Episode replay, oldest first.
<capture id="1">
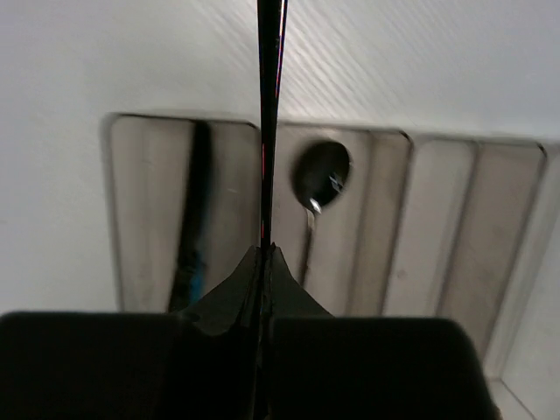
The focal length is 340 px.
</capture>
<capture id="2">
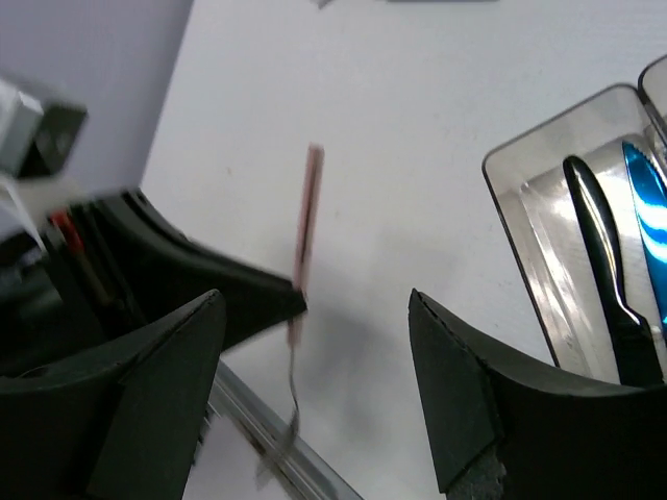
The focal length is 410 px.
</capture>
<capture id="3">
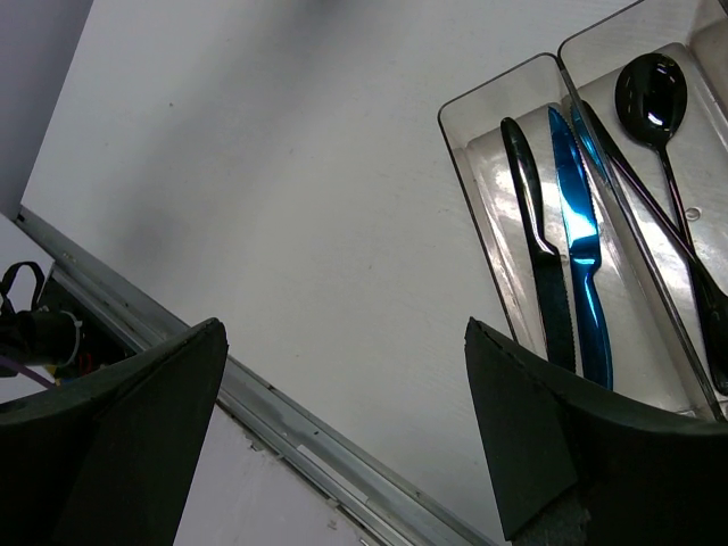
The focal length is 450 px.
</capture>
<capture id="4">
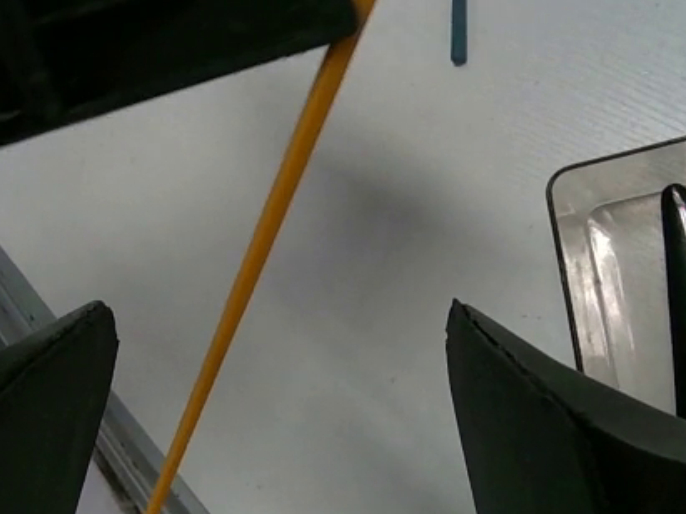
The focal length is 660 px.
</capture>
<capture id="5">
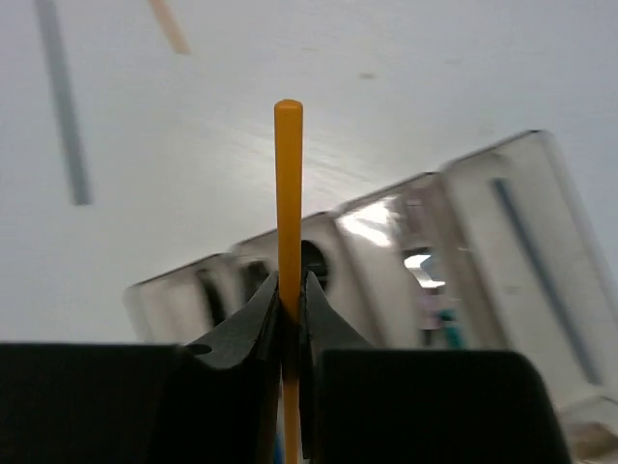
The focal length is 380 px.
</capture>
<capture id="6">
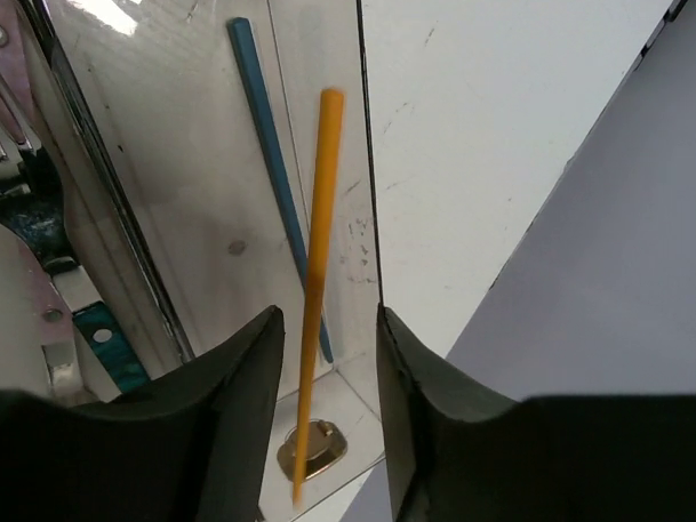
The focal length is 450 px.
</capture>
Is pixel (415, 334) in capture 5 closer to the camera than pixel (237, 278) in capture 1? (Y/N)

N

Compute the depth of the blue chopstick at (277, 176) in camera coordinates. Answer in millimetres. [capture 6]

198 millimeters

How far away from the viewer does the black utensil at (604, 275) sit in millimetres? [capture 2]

232 millimeters

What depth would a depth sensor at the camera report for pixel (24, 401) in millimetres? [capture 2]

53 millimeters

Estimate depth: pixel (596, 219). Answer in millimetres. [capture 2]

238 millimeters

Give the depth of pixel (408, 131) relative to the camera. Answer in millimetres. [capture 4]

346 millimeters

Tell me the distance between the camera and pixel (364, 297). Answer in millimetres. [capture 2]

345 millimeters

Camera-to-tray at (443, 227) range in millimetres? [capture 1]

264 millimeters

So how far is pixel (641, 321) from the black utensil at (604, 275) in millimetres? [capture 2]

30 millimeters

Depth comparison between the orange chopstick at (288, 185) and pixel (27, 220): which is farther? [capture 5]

Pixel (27, 220)

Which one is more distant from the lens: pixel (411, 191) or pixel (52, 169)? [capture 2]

Pixel (411, 191)

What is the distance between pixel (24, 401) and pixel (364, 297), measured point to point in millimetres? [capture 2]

300 millimeters

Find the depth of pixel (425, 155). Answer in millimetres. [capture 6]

246 millimeters

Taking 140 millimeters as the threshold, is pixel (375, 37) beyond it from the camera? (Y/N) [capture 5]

Y

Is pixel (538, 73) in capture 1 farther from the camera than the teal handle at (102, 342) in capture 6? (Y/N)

Y

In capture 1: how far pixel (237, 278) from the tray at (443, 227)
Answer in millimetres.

213 millimeters

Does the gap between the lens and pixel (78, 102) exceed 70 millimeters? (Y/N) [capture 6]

Y

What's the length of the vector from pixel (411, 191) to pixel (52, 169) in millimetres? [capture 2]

240 millimeters

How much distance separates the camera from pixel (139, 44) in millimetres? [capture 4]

157 millimeters

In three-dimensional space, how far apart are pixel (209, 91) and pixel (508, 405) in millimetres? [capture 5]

352 millimeters

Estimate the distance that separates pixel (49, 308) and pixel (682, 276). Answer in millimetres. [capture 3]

666 millimeters

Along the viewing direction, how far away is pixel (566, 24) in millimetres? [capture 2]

267 millimeters

